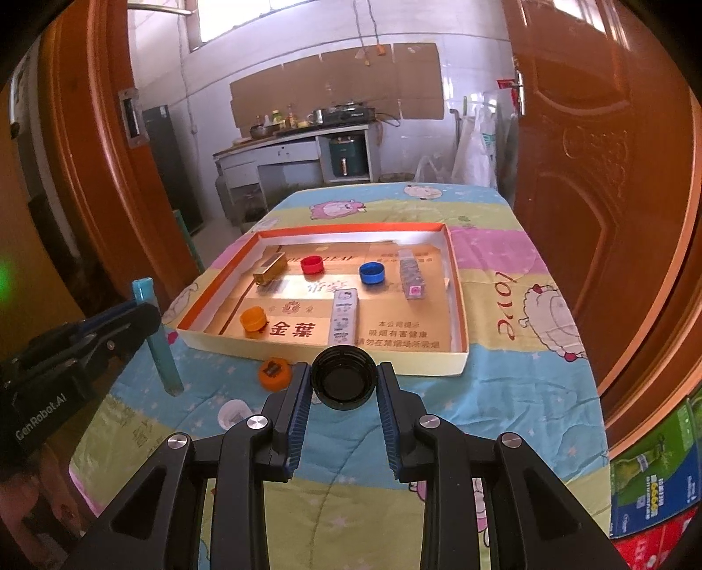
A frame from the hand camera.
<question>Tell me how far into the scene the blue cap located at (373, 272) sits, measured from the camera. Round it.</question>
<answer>The blue cap located at (373, 272) sits about 0.32 m away.</answer>
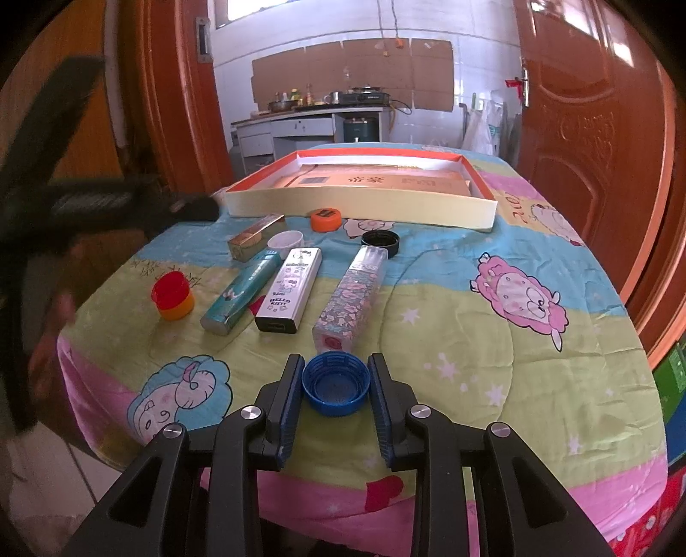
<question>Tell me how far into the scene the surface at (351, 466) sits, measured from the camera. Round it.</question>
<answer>The surface at (351, 466) sits about 0.09 m away.</answer>
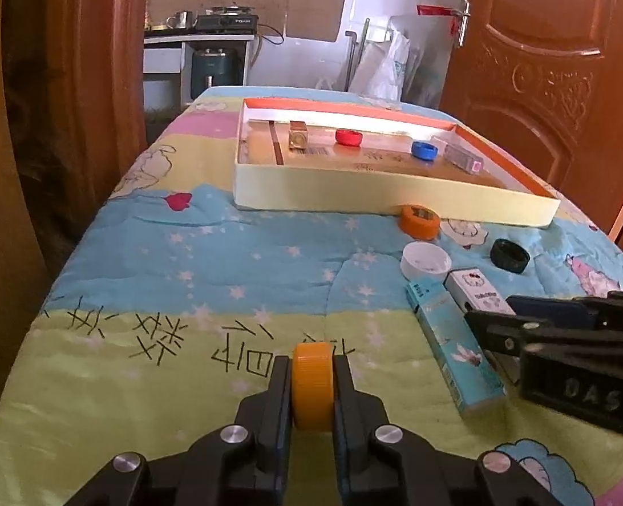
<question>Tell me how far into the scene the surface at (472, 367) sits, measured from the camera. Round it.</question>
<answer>The surface at (472, 367) sits about 0.14 m away.</answer>
